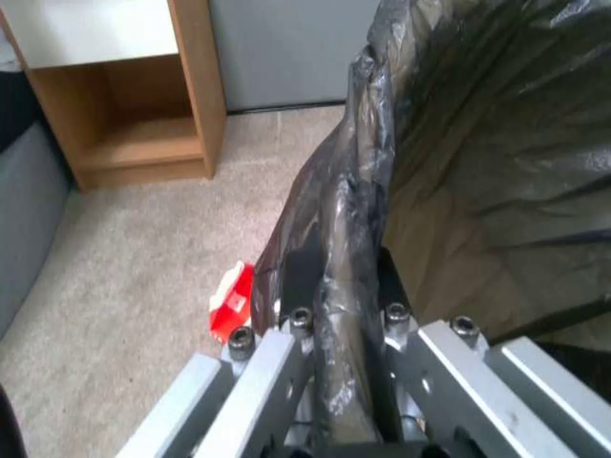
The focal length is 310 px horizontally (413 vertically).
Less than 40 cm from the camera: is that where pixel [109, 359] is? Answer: no
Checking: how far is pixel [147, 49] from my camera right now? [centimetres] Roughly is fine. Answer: 74 cm from the camera.
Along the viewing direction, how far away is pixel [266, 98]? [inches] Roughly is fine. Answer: That's 47 in.
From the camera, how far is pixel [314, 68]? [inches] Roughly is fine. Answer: Pixel [314, 68] sits about 45 in away.
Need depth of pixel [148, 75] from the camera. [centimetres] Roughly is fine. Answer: Pixel [148, 75] sits about 108 cm away.
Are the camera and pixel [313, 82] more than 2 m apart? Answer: no
